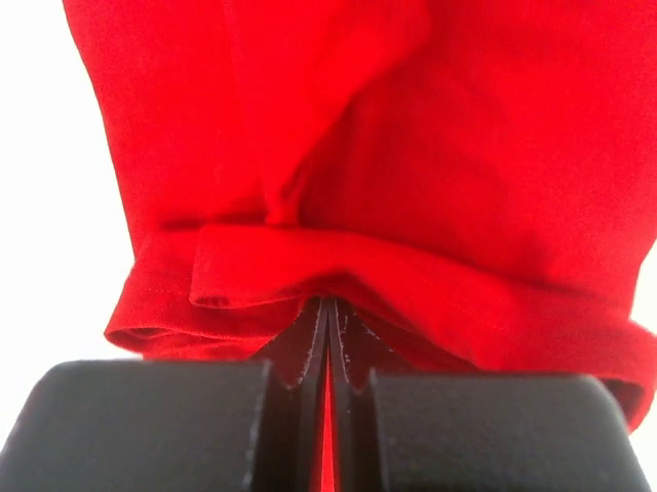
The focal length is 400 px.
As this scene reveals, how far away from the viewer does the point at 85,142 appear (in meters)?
0.176

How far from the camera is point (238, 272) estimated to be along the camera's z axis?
0.425ft

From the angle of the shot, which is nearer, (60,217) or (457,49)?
(457,49)

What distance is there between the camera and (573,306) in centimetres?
12.9

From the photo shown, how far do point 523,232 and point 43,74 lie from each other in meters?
0.197

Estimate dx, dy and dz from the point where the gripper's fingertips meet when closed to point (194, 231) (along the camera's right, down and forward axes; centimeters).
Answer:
(-4.9, -2.5, 0.0)

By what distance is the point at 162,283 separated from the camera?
146 millimetres

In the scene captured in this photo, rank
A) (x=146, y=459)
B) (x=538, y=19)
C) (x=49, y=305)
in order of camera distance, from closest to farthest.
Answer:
(x=146, y=459)
(x=538, y=19)
(x=49, y=305)

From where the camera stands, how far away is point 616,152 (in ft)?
0.385

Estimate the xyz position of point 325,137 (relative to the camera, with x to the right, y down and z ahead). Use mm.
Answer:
(-1, -36, 129)

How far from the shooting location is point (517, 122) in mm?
118

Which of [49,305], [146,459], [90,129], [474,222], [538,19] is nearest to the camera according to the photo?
[146,459]

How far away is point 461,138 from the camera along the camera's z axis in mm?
124

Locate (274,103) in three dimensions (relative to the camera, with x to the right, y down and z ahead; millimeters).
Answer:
(-17, -45, 122)

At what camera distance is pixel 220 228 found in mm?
139

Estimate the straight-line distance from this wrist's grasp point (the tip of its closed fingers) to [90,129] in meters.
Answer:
0.126

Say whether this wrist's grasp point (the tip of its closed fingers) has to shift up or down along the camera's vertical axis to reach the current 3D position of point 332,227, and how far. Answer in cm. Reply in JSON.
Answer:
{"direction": "up", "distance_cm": 2.6}

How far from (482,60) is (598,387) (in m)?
0.107

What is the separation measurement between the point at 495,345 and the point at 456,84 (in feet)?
0.266

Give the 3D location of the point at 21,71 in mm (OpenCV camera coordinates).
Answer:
(-130, -75, 168)

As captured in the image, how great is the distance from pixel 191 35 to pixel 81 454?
0.424 ft

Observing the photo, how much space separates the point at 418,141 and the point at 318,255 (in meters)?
0.048

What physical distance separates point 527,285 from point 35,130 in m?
0.211

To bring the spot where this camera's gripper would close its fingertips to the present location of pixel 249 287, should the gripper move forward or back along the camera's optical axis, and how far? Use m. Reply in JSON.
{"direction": "back", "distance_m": 0.023}

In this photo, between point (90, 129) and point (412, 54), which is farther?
point (90, 129)

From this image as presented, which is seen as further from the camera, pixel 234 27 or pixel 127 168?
pixel 127 168

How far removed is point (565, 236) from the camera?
126 millimetres
